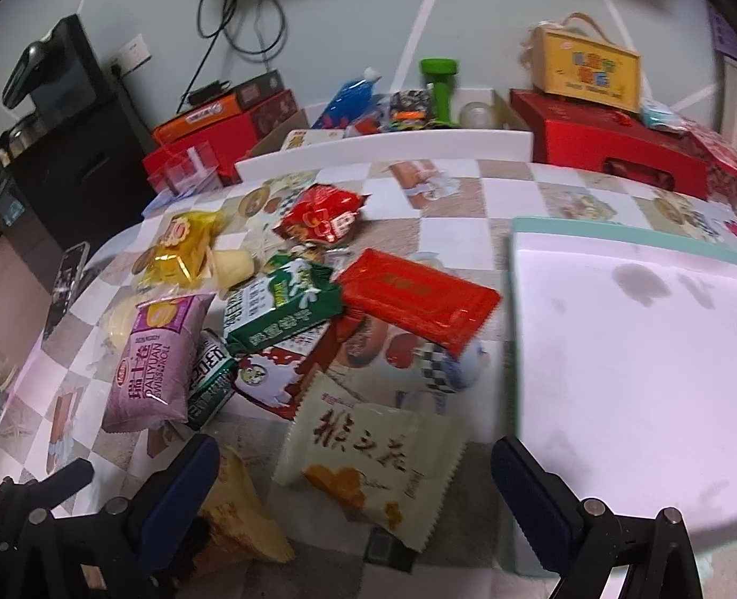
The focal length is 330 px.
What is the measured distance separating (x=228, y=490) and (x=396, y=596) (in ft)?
0.31

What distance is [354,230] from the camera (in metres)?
0.30

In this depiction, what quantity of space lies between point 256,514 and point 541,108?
0.58 meters

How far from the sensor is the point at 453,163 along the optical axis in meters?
0.34

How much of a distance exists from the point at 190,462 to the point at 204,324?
7.81 inches

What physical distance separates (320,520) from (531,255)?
231mm

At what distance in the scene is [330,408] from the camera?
15.8 cm

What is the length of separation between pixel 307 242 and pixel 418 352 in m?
0.13

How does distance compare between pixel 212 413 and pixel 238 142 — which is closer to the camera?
pixel 212 413

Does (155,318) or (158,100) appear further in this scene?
(158,100)

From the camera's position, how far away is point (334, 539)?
0.13 metres

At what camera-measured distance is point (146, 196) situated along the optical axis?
0.59 meters

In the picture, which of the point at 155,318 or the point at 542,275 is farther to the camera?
the point at 542,275

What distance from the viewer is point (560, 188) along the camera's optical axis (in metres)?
0.29

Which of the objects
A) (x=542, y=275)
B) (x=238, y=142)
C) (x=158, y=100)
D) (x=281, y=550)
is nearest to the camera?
(x=281, y=550)

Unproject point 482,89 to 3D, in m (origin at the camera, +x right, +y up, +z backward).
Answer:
(0.233, 0.433, -0.535)

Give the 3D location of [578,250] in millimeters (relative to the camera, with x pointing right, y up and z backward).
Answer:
(166, 44, -220)

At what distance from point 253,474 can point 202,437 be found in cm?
8.7

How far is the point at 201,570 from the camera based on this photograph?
10.8cm

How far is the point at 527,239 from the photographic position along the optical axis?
23.0 cm

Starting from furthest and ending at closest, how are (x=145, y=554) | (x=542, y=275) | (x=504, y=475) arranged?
(x=542, y=275) → (x=504, y=475) → (x=145, y=554)

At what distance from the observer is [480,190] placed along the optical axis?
11.84 inches

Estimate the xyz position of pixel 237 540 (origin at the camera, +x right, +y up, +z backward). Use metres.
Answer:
(-0.058, -0.105, -0.108)
